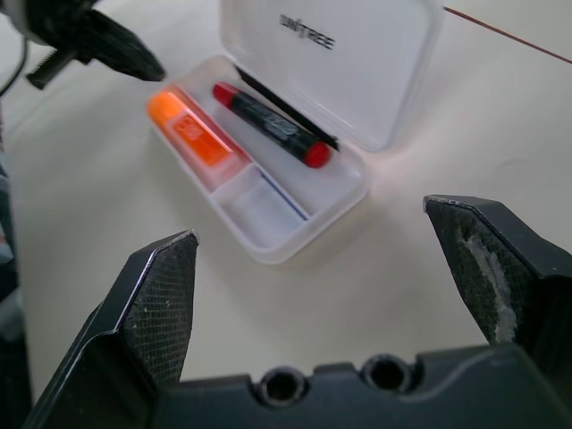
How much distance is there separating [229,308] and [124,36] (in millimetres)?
224

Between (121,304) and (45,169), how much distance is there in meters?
0.313

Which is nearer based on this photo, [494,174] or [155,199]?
[494,174]

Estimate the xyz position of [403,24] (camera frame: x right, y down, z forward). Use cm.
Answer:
(6.0, -9.3, 17.1)

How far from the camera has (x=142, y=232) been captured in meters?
0.247

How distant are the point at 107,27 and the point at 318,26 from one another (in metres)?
0.167

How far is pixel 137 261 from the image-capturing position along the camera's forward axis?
76 millimetres

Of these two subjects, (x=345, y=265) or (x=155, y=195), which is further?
(x=155, y=195)

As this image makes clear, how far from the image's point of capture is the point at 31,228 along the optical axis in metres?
0.278

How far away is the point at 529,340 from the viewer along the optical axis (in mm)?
61

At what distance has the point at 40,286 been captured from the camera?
24.4 cm

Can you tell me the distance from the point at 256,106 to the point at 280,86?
0.025 metres

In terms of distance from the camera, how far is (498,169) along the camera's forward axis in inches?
8.28

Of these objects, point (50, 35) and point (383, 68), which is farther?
point (50, 35)

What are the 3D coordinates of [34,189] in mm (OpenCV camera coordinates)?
(-214, -22, 302)

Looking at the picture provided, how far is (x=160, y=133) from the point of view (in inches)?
11.13

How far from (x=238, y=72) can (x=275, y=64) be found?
5.3cm

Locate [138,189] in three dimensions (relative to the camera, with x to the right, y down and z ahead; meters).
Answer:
(-0.111, -0.020, 0.271)

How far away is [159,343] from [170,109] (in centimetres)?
24.9

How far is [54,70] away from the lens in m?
0.274

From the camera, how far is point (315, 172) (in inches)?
9.21

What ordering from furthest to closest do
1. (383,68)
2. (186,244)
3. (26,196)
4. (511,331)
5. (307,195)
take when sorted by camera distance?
(26,196) → (307,195) → (383,68) → (186,244) → (511,331)

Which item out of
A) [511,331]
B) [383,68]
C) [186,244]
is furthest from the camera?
[383,68]
